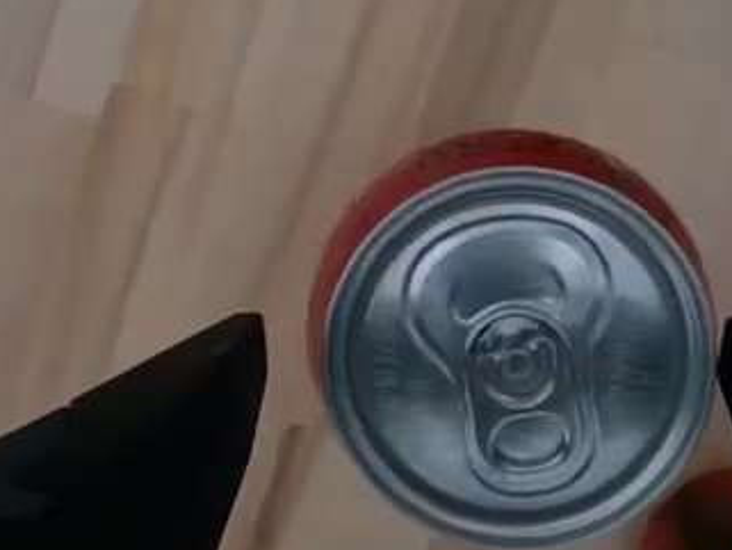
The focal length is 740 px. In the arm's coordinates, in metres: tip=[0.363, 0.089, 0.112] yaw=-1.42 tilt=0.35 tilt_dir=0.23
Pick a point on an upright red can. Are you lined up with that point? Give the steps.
Upright red can: pixel (514, 364)
Where the gripper would land: (501, 354)
Gap right in the picture ≈ 0.002 m
Gap up in the picture ≈ 0.000 m
Picture right, in the arm's axes = (cos(yaw), sin(yaw)) = (cos(-1.42), sin(-1.42)) = (0.150, -0.989)
Picture up, in the arm's axes = (-sin(yaw), cos(yaw)) = (0.989, 0.150)
Move = gap right · picture right + gap up · picture up = 0.002 · (0.150, -0.989) + 0.000 · (0.989, 0.150) = (0.000, -0.002) m
Goal = tip + move = (0.363, 0.089) + (0.000, -0.002) = (0.363, 0.087) m
Distance to move = √(0.000² + (-0.002)²) = 0.002 m
Lined up (within 0.02 m)? 0.002 < 0.02, so yes
